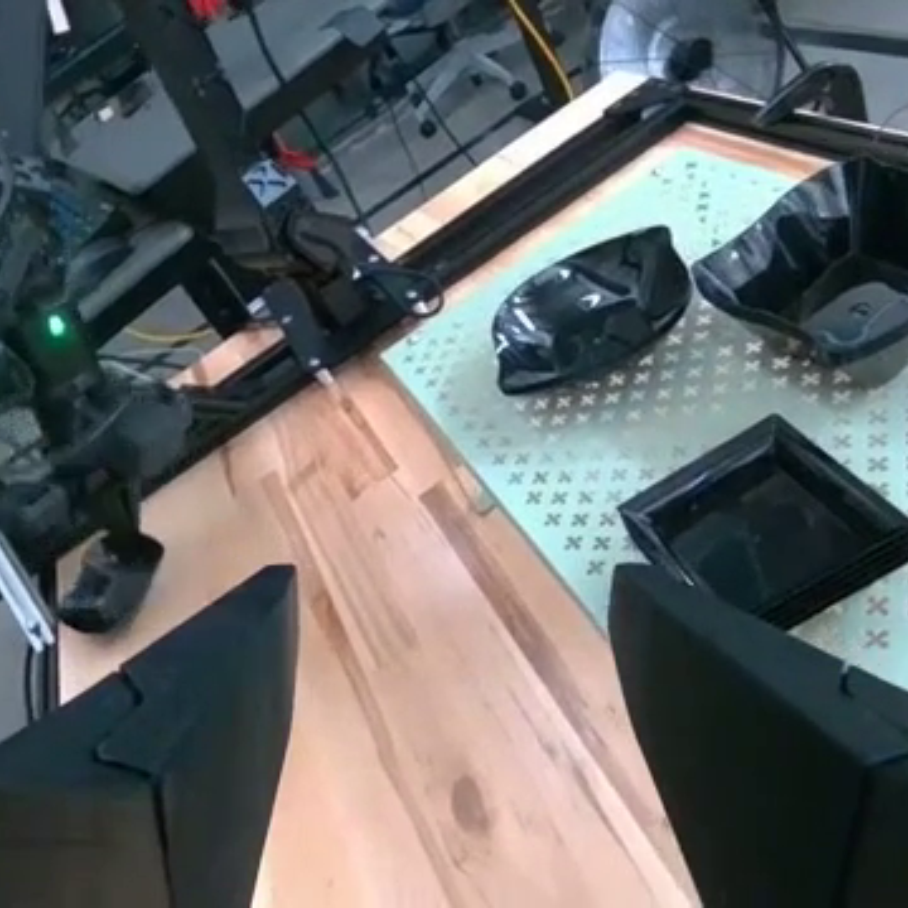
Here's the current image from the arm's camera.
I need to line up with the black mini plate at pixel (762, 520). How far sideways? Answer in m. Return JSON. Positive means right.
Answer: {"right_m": 0.107}
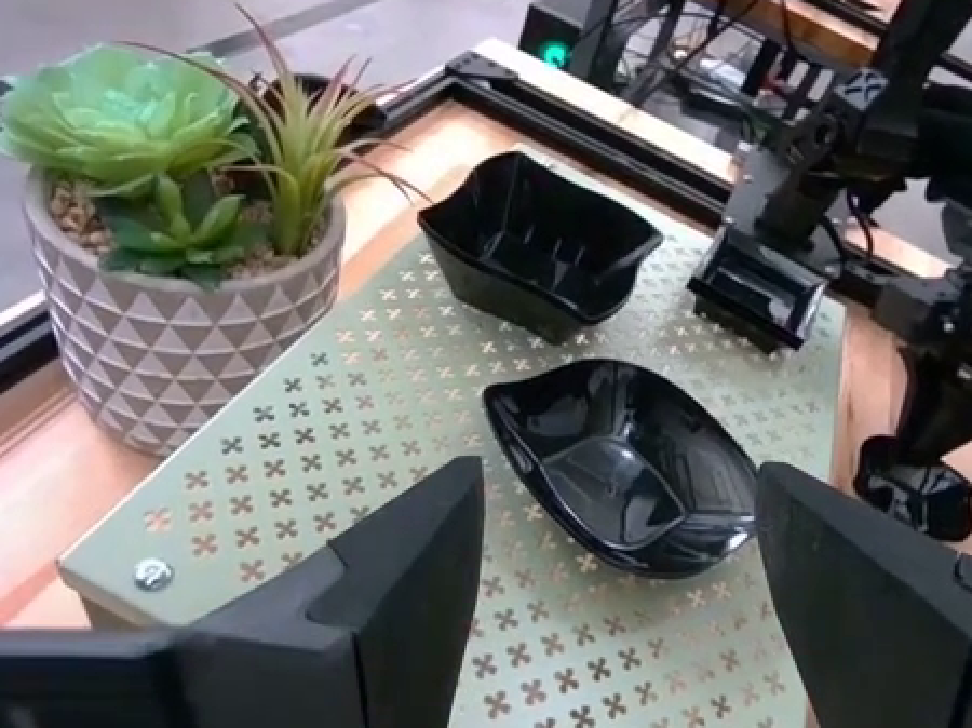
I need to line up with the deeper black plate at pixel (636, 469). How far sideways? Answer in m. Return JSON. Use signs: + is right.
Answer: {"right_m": 0.012}
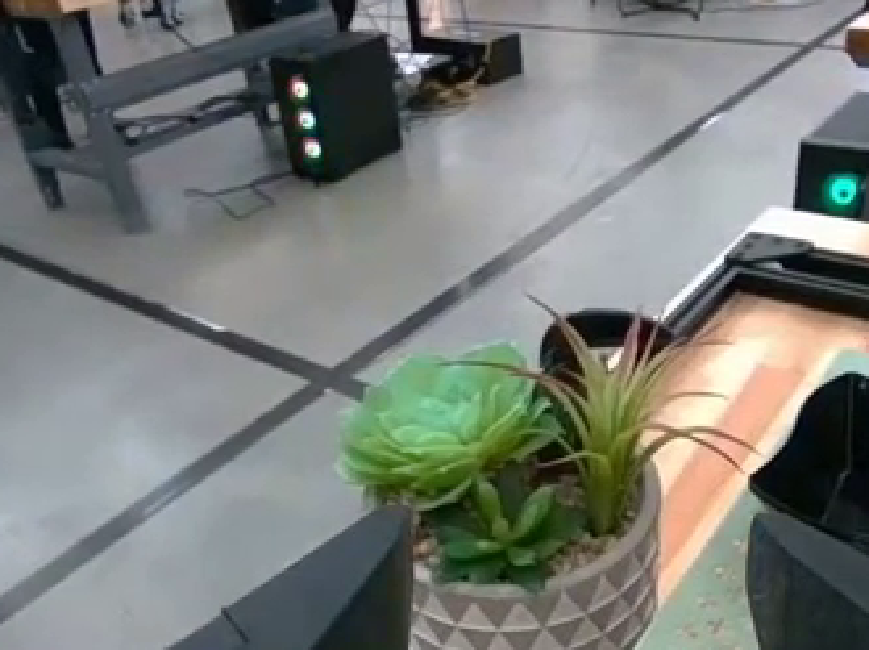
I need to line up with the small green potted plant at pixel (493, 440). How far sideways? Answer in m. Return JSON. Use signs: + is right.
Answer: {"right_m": -0.021}
